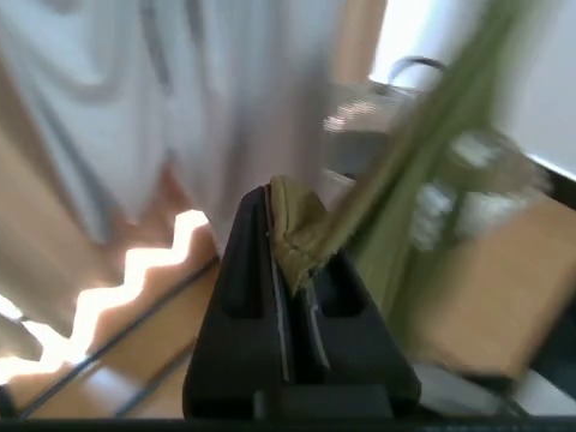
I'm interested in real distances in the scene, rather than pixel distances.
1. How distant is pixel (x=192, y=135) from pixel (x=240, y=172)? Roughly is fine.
4 in.
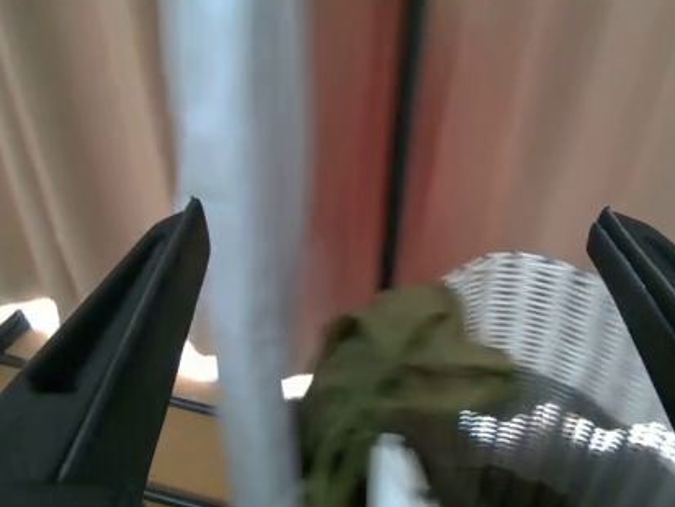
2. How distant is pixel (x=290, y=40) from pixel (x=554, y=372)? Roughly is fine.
19 in.
